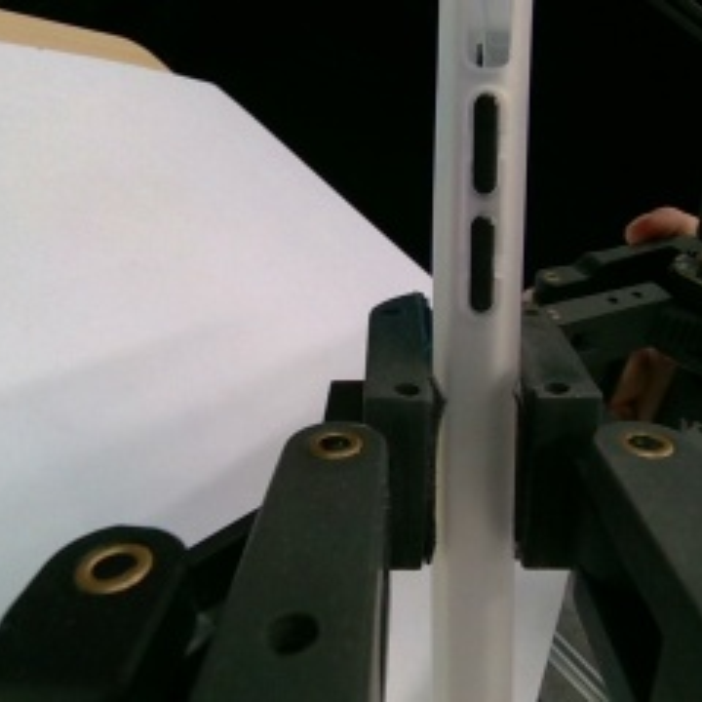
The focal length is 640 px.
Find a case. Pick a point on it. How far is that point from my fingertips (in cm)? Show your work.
Where the fingertips would meet: at (468, 393), depth ≈ 11.4 cm
Case: at (478, 337), depth ≈ 8.5 cm
Ahead = object depth − fingertip depth = 8.5 − 11.4 = -2.9 cm
Right of the fingertips ≈ -0.1 cm
Down from the fingertips ≈ -0.9 cm
Total distance = √(ahead² + right² + down²) = √((-2.9)² + (-0.1)² + (-0.9)²) = 3.0 cm
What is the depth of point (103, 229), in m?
0.347
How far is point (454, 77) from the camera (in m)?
0.082
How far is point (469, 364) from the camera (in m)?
0.086
